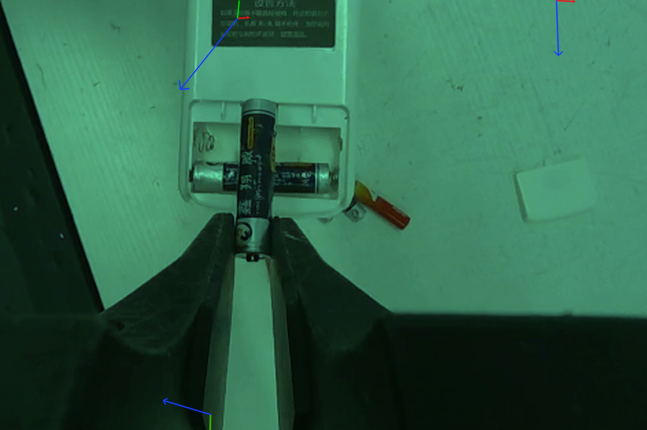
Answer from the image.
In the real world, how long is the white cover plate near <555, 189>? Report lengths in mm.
53
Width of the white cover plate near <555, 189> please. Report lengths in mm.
36
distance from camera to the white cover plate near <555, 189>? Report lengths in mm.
351
